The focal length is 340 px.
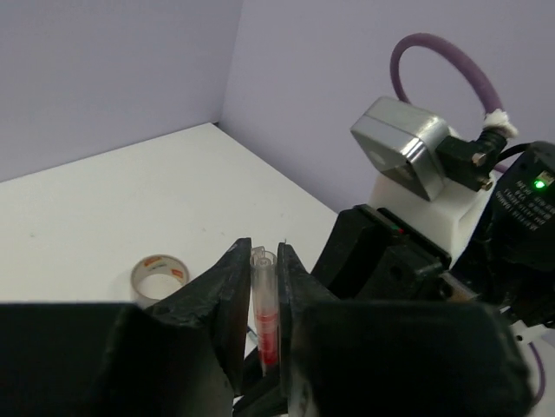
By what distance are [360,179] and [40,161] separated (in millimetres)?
653

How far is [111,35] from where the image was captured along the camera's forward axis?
59.1cm

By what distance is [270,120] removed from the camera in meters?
0.871

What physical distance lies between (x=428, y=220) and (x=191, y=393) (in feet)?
0.466

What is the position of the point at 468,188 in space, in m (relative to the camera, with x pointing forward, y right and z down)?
(0.153, 0.086, -0.010)

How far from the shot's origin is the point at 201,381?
0.205 feet

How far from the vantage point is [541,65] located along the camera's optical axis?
515 mm

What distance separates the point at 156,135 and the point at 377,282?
773 millimetres

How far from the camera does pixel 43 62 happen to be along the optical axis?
53.5cm

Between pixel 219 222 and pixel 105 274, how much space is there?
228 mm

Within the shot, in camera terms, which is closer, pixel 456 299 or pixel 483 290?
pixel 456 299

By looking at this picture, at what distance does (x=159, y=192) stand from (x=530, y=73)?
2.233 feet

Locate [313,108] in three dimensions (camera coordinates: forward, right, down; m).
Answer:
(0.782, 0.082, -0.237)

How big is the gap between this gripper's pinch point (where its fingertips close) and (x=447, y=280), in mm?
85

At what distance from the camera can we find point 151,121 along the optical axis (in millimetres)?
782

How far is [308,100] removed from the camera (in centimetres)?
78.1

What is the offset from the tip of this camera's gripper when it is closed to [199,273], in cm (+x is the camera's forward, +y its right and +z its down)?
(43.1, -12.6, 8.8)

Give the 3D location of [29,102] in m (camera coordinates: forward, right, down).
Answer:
(0.554, -0.409, -0.178)

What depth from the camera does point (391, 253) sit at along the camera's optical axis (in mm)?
157

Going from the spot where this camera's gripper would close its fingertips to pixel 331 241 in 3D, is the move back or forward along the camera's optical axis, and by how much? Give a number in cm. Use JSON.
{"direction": "forward", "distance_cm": 4.0}

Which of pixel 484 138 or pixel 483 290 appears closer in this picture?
pixel 484 138

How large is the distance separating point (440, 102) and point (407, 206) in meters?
0.537

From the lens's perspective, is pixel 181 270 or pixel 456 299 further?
pixel 181 270

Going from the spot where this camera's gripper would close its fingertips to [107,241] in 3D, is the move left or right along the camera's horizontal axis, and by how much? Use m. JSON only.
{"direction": "left", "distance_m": 0.281}

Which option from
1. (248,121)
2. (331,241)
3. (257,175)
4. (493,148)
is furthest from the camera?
(248,121)

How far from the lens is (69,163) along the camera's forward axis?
0.680 meters

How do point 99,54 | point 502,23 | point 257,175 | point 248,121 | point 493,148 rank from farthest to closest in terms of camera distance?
point 248,121 → point 257,175 → point 99,54 → point 502,23 → point 493,148
